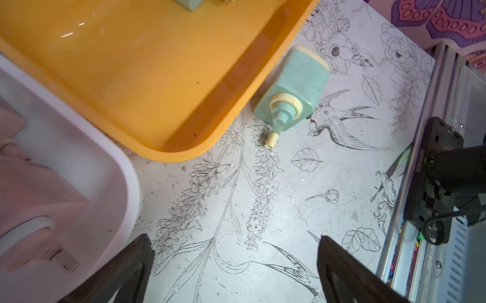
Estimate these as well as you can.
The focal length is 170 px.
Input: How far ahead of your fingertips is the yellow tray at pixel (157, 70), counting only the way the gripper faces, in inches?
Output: 7.2 in
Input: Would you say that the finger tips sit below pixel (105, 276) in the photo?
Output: No
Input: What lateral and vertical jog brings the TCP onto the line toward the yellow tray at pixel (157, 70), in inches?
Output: Left by 4.0 in, then up by 2.9 in
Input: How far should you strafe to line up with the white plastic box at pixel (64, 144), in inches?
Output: Left by 7.3 in
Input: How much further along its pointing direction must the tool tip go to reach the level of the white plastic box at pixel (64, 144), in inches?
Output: 4.2 in
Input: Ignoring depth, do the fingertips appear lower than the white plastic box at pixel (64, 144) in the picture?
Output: Yes
